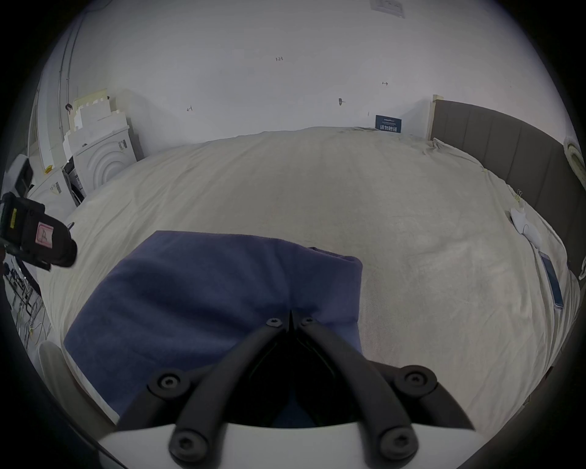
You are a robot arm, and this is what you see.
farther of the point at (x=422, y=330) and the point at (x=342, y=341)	point at (x=422, y=330)
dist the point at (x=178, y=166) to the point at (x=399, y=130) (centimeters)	119
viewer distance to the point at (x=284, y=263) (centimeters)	13
